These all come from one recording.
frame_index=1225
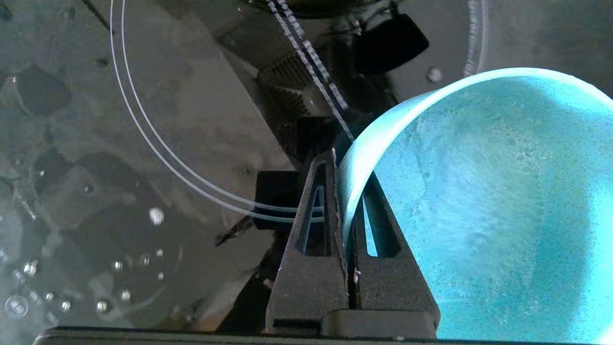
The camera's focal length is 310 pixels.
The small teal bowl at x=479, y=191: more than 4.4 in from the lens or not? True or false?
True
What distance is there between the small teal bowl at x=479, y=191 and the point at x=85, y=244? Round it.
Approximately 10 in
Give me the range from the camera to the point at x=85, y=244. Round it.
Approximately 8 in
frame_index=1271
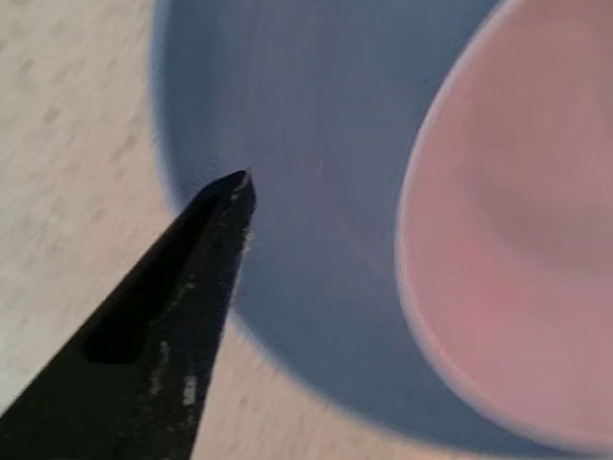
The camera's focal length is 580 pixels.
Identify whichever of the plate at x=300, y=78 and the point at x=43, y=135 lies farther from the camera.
The point at x=43, y=135
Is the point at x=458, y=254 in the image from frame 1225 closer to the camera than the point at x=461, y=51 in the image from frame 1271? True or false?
False
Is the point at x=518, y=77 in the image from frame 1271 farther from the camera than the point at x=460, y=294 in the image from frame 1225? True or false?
False
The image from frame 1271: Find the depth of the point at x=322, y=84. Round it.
Approximately 6 in
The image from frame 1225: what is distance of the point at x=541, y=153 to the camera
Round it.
Approximately 7 in
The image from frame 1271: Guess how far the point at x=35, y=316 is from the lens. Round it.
Approximately 8 in
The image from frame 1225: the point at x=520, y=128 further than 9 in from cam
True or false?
False
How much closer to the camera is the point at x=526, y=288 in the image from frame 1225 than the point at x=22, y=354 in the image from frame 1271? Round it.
2 in
